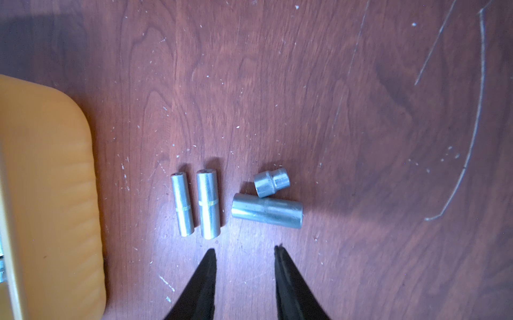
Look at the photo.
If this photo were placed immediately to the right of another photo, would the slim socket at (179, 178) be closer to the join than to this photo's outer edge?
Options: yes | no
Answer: yes
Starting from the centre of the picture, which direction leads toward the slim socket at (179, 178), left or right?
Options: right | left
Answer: left
